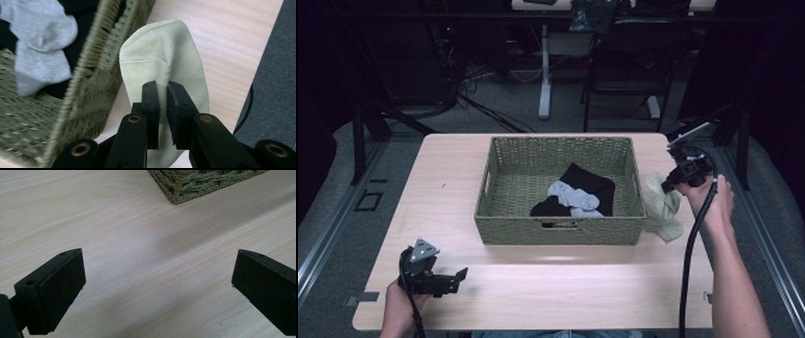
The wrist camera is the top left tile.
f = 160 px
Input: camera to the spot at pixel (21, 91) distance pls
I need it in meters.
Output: approx. 0.215 meters
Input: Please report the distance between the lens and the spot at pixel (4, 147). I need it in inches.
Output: approx. 4.7 inches
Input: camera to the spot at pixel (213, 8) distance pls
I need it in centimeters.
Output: approx. 21.9 centimeters
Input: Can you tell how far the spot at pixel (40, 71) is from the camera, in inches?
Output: approx. 8.5 inches
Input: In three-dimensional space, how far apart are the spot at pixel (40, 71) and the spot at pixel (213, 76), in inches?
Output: approx. 9.5 inches
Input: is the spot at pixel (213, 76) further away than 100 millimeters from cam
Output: yes
